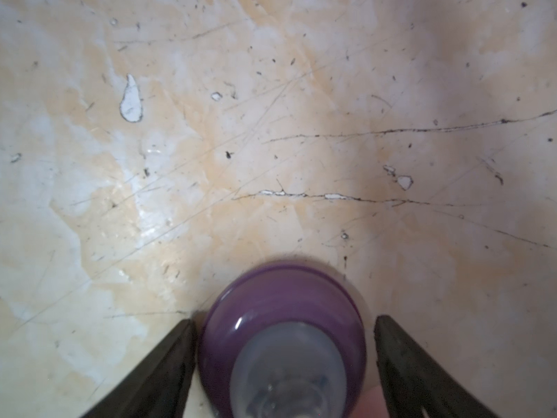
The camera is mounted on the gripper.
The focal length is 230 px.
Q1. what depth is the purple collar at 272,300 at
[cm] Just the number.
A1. 8.3

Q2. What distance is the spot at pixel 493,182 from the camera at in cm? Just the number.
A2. 11.0

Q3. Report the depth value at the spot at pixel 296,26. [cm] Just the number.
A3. 9.8

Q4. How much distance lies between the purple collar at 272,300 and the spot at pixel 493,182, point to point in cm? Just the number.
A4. 11.6

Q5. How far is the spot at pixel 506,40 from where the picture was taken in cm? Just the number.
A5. 10.6

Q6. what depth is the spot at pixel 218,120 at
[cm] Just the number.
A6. 9.7

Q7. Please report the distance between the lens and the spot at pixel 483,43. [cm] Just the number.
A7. 10.5

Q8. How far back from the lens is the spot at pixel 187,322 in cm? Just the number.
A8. 9.3

